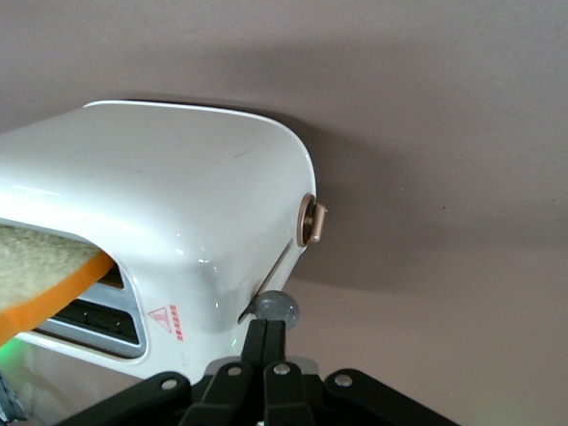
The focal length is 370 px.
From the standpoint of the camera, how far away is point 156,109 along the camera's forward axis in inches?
11.30

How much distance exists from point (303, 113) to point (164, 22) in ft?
0.419

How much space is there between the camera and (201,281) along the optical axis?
171 mm

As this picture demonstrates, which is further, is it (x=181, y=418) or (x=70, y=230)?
(x=70, y=230)

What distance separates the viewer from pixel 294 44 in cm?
25.8

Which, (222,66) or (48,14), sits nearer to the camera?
(222,66)

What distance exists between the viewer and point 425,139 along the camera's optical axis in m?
0.258

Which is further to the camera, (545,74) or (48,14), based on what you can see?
(48,14)

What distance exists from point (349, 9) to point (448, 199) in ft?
0.496

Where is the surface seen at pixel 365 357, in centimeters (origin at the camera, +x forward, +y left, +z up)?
(37.7, -8.2, -14.7)

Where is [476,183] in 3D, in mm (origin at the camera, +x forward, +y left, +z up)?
(260, -138, 21)

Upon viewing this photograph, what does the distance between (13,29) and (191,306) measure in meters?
0.328

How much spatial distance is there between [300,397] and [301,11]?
23.8cm

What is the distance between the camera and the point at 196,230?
0.562 ft

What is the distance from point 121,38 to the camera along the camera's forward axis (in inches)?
11.87

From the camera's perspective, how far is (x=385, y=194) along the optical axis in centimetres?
28.8

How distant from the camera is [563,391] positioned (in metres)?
0.316
